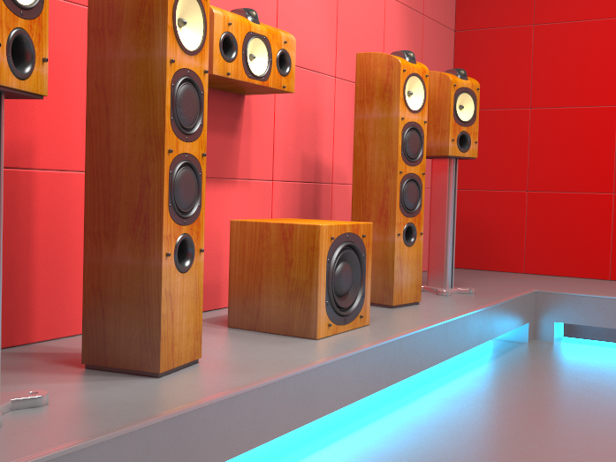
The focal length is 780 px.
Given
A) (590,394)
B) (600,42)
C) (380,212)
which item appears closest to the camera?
(590,394)

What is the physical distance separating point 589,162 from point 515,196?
0.48 metres

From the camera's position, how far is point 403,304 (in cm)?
321

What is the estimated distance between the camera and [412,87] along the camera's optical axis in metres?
3.20

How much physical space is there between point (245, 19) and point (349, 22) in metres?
1.18

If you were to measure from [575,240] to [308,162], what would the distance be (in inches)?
76.2

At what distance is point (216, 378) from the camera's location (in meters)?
1.92

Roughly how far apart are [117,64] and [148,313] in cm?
61

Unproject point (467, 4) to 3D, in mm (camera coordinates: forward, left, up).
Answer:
(4872, -1002, 1417)

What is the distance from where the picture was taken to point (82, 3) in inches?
93.0

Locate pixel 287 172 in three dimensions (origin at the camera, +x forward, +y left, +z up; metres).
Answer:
(3.37, 0.09, 0.25)

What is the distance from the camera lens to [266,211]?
3.24m

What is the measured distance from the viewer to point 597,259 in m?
4.51

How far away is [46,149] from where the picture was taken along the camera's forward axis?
7.47 ft

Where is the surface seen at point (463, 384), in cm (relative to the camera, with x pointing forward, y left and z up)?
(295, -59, -58)

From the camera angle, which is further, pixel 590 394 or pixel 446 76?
pixel 446 76

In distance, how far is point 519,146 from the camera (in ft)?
15.5

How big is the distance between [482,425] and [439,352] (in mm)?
443

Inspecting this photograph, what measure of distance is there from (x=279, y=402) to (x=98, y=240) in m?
0.60

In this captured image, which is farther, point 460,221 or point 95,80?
point 460,221

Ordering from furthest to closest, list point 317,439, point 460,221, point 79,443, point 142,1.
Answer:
point 460,221 → point 317,439 → point 142,1 → point 79,443

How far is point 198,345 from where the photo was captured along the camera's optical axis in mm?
2067

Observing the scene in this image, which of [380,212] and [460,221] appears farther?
[460,221]
